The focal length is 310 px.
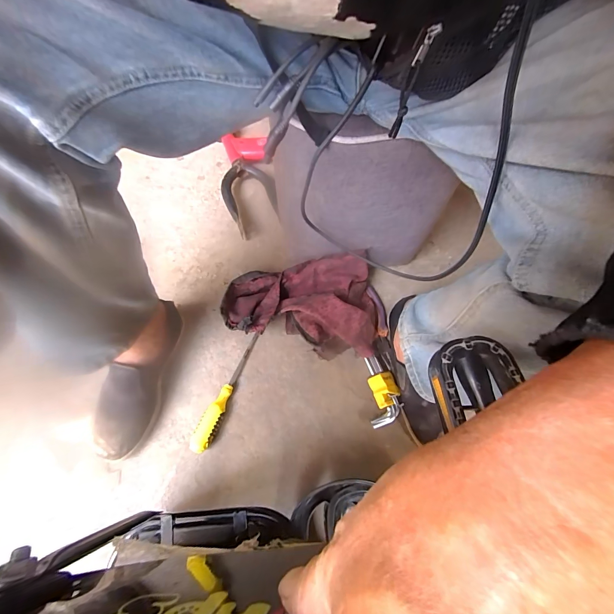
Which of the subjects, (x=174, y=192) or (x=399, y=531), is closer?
(x=399, y=531)

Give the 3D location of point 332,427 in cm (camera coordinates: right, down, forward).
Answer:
(4.2, 20.1, 52.2)

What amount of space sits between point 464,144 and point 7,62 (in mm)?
319

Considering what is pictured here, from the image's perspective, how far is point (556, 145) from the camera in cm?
19.7

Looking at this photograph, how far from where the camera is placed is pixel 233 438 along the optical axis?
0.51 m

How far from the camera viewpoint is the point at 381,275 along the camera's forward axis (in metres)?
0.67

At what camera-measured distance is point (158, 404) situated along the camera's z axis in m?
0.52

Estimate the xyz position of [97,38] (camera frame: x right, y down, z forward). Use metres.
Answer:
(-0.139, -0.178, 0.208)

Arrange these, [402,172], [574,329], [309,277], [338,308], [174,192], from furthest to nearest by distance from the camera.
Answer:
[174,192] > [309,277] > [338,308] > [402,172] > [574,329]

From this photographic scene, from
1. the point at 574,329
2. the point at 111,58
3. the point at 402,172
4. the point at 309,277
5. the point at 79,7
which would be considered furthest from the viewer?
the point at 309,277

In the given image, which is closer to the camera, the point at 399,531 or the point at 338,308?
the point at 399,531

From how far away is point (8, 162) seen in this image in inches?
8.41

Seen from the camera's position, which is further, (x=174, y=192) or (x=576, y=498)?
(x=174, y=192)

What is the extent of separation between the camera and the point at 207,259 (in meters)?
0.67

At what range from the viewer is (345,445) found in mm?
512

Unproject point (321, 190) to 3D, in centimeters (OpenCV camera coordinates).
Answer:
(2.0, -16.0, 43.1)

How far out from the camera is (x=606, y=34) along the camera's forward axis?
197mm

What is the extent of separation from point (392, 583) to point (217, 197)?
80.0 centimetres

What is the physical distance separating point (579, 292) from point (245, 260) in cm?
57.8

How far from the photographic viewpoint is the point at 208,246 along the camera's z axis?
69.0 cm

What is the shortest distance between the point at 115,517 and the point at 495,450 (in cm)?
57.2

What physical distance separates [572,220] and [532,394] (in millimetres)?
182

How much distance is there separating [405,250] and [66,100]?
0.52m
